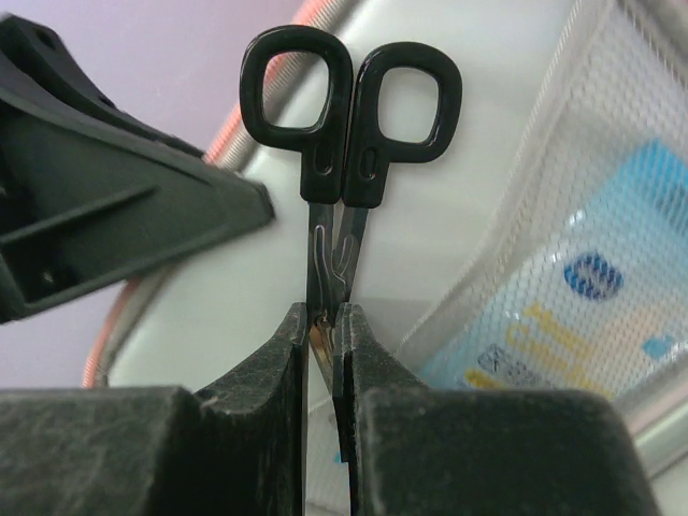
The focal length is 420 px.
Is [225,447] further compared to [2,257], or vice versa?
[2,257]

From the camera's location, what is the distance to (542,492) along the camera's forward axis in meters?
0.030

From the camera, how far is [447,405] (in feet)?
0.110

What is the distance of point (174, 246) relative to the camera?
0.133 m

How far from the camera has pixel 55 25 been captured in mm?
403

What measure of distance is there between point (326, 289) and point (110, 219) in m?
0.071

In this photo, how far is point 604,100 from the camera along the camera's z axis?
0.128 metres

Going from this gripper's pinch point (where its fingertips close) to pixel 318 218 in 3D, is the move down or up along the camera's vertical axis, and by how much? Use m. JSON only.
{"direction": "up", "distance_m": 0.031}

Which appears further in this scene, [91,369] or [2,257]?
[91,369]

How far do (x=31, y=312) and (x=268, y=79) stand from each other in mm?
100

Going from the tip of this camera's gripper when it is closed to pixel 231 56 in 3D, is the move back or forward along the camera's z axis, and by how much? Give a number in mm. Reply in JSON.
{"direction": "forward", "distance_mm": 348}

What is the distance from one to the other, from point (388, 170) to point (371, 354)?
61 mm

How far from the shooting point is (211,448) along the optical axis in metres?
0.037

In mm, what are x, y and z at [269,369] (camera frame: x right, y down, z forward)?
(-16, 23, 87)

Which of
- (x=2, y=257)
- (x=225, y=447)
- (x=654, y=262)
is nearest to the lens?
(x=225, y=447)

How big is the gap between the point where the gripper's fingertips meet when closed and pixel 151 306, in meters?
0.064

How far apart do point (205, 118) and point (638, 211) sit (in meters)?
0.472

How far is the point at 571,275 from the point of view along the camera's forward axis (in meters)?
0.151

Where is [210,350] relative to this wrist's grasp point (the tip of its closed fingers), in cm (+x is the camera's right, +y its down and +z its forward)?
(-4.4, 1.6, 0.9)

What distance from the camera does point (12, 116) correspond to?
124 mm

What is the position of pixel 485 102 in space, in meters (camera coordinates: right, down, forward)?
(0.042, -0.048, 0.128)

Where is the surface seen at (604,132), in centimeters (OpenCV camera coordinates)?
(8.2, -4.0, 13.2)

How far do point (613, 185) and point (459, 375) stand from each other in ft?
0.282

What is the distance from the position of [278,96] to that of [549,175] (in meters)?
0.089

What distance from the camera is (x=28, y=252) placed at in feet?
0.426

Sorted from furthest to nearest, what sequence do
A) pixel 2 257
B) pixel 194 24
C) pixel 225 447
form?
pixel 194 24
pixel 2 257
pixel 225 447
